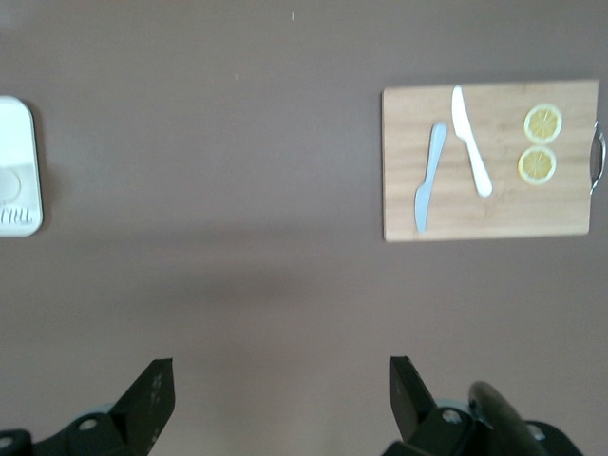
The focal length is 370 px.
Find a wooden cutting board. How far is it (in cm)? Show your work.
Pixel: (488, 214)
Edges: (488, 84), (493, 237)
Size in the image = sqrt((493 - 488)^2 + (237 - 84)^2) = 153 px
Actual size ≈ 24.1 cm
Depth = focal length * actual size / size in the image = 370 * 24.1 / 153 = 58.3 cm
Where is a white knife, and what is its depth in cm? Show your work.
Pixel: (470, 142)
Edges: (453, 92), (485, 197)
Size in the image = sqrt((485 - 453)^2 + (197 - 92)^2) = 110 px
Actual size ≈ 17.1 cm
Depth = focal length * actual size / size in the image = 370 * 17.1 / 110 = 57.5 cm
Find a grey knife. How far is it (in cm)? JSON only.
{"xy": [428, 176], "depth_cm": 57.8}
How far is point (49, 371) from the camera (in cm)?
64.0
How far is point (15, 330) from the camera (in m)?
0.632
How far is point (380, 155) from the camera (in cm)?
58.8
